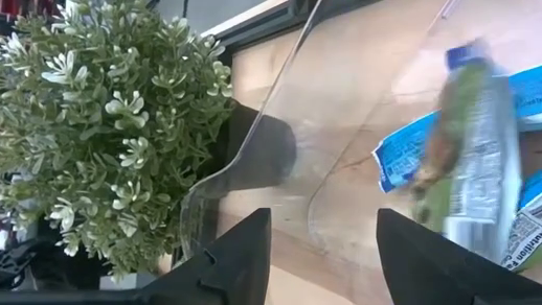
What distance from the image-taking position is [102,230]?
0.683 ft

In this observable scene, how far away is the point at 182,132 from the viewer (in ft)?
0.64

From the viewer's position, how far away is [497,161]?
0.15 metres

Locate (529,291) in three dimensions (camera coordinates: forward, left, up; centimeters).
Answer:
(5.5, -4.5, -2.4)

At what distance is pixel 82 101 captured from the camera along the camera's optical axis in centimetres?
18.1

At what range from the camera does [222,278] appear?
6.3cm

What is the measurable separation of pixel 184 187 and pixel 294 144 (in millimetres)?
129

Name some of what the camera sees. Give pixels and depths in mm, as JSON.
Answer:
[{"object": "plant", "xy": [113, 109], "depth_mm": 179}]

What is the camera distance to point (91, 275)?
0.51 meters

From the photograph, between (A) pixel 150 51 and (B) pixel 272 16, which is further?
(B) pixel 272 16

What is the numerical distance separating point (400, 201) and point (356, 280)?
0.07 meters

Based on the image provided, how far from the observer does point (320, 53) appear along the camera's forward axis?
0.30 meters

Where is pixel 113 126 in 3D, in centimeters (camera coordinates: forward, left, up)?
(18.6, 8.3, 1.3)

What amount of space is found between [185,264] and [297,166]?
24.0 cm

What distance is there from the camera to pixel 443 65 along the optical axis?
8.18 inches

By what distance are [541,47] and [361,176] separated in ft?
0.43

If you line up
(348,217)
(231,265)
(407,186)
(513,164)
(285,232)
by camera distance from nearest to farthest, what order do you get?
(231,265) < (513,164) < (407,186) < (348,217) < (285,232)
